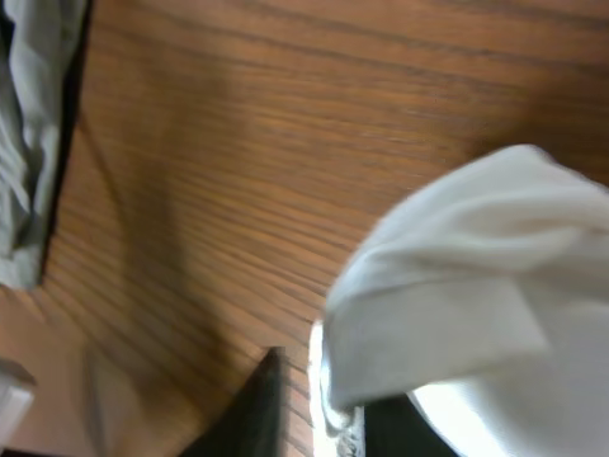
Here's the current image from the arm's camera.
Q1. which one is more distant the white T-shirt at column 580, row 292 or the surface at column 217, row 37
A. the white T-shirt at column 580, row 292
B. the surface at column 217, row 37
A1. B. the surface at column 217, row 37

